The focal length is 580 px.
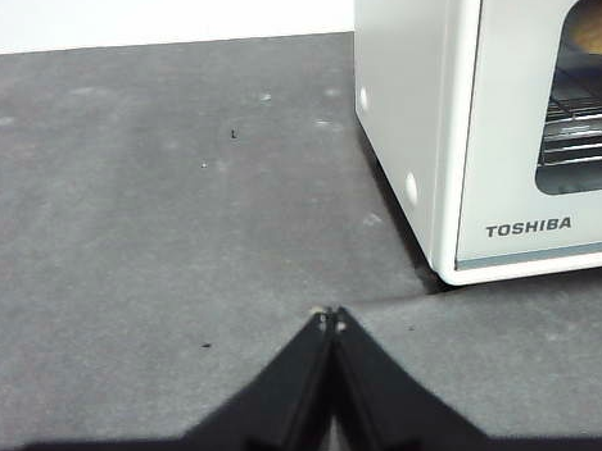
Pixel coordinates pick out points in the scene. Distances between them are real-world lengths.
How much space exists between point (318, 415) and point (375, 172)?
323 millimetres

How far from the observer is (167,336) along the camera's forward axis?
11.60 inches

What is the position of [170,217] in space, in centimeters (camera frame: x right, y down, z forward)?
(-8.4, -0.6, 38.2)

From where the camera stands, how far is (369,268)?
12.84 inches

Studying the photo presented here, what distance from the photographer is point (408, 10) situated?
257 mm

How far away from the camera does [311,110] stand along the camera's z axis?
50.8cm

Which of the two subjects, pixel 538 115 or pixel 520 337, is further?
pixel 520 337

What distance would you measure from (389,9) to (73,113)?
1.137ft

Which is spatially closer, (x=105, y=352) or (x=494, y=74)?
(x=494, y=74)

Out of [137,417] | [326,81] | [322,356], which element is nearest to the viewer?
[322,356]

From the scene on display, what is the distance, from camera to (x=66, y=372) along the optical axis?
280 millimetres

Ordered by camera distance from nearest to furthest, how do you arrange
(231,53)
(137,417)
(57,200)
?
(137,417) < (57,200) < (231,53)

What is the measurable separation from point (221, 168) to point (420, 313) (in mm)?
201

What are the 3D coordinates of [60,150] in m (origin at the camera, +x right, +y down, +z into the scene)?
(-0.189, -0.060, 0.472)

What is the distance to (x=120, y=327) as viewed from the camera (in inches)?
11.89

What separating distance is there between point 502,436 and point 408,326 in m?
0.069

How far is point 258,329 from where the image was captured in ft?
0.964

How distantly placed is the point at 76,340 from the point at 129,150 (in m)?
0.206

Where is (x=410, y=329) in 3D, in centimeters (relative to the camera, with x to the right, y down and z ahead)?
(5.4, 5.2, 28.6)

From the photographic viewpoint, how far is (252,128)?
48.5cm

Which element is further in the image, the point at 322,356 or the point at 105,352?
the point at 105,352

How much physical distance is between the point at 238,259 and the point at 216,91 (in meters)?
0.268

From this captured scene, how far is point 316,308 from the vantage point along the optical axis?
303mm
